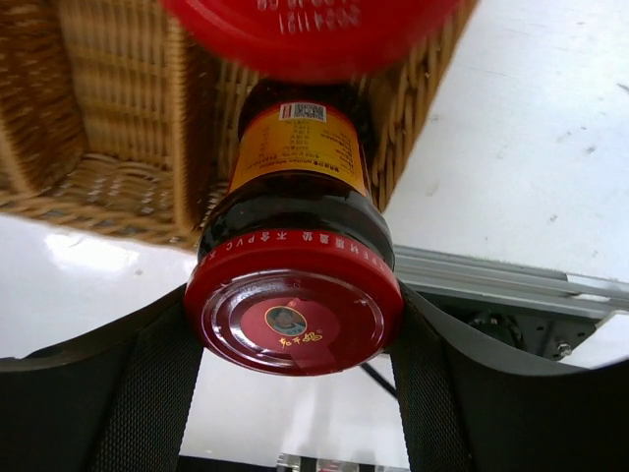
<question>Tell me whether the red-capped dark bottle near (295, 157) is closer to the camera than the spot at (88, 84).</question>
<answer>yep</answer>
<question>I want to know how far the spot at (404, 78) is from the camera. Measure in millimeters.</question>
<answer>154</answer>
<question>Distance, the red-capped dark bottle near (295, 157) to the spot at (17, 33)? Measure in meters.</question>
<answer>0.156</answer>
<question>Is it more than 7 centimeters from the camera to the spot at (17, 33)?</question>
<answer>yep</answer>
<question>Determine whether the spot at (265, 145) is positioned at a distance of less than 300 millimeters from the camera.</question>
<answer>yep</answer>
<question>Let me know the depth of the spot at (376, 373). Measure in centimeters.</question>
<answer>32.7</answer>
